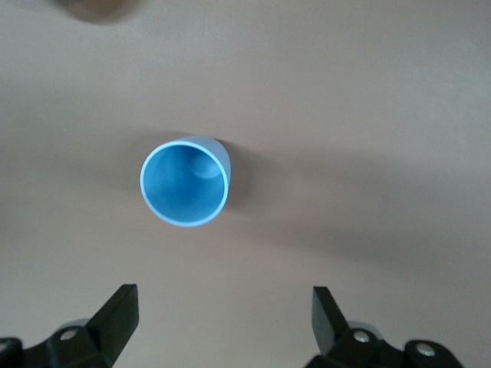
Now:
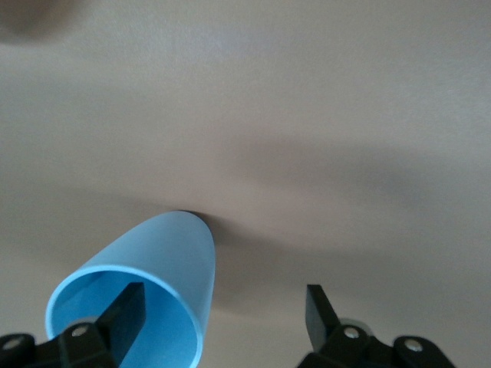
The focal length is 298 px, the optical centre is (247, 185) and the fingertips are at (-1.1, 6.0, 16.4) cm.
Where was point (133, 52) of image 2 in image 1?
[178, 29]
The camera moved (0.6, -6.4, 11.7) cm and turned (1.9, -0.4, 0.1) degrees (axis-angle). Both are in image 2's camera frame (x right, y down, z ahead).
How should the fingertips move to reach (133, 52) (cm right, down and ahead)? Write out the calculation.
Same point in image 1: (178, 29)
Lens distortion: small
Without the rotation = (178, 29) rotated by (-1.9, 0.4, -0.1) degrees = (181, 42)
Shift in x = 181 - 133 = 48 px
Pixels from centre = 181 - 247 = -66 px
Depth = (focal length × move right - pixels from centre × move ahead) / shift = (298 × 0.6 - (-66) × 11.7) / 48 = (178.8 - (-772.2)) / 48 = 951 / 48 = 19.8 cm
Right of the camera = (x - centre x) × depth / focal length = (133 - 247) × 19.8 / 298 = -7.6 cm
Down from the camera = (y - centre y) × depth / focal length = (52 - 185) × 19.8 / 298 = -8.8 cm
From the fingertips = (right, down, depth) - fingertips = (-7.6, -8.8, 19.8) - (-1.1, 6.0, 16.4) = (-6.5, -14.8, 3.4) cm
If I closed now, would that point be between the fingertips? no
